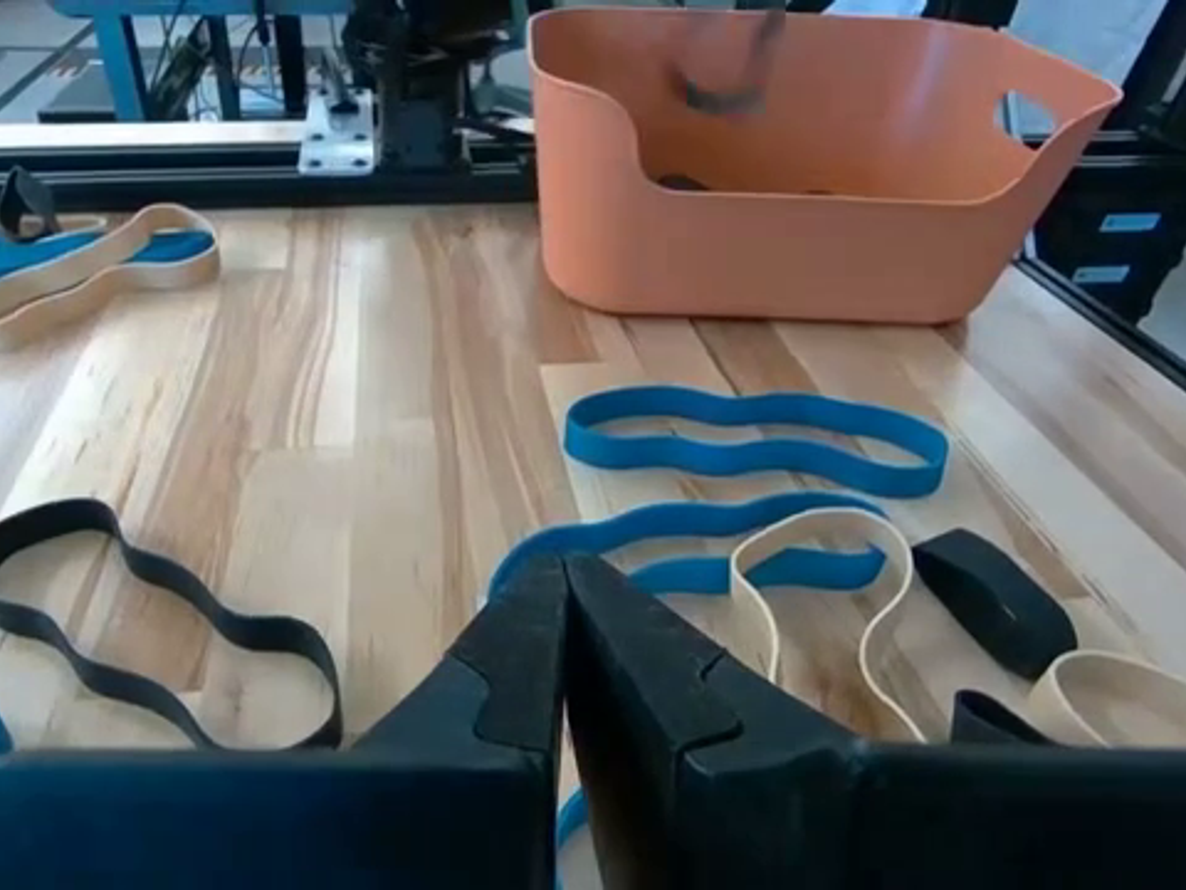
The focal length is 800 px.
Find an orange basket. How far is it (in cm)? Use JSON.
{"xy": [866, 211], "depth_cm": 38.0}
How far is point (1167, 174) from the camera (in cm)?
58.2
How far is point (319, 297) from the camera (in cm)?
44.3
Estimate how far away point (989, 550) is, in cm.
27.4
